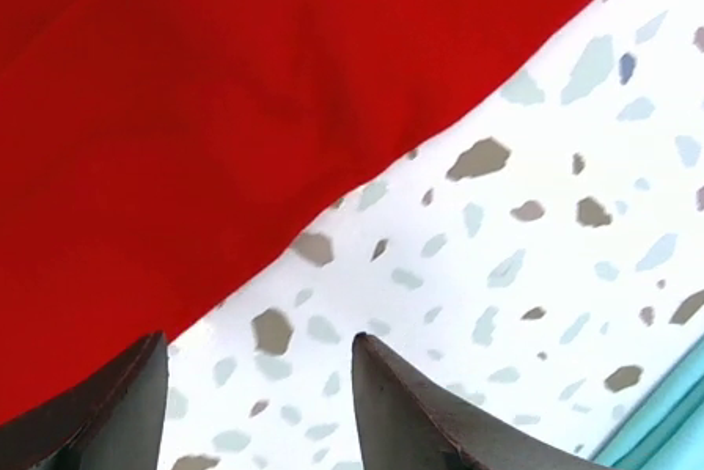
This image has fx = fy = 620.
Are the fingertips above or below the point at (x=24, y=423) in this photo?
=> Above.
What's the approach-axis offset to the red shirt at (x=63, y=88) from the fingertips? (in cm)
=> 8.3 centimeters.
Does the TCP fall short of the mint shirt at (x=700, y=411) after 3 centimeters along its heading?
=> Yes.
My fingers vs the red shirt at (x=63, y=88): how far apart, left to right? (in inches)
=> Left by 2.4 inches.
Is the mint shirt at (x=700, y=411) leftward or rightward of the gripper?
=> Right.
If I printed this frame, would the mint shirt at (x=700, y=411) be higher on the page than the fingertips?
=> No.
